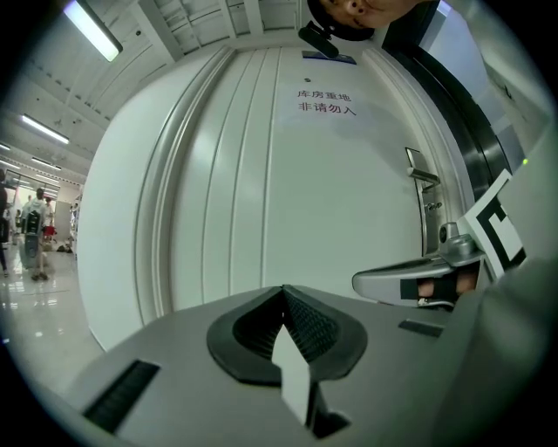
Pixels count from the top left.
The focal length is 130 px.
- distance camera to the white door seen at (261, 175): 31.1 centimeters
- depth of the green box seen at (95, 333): Can't see any green box
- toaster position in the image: Not in the image
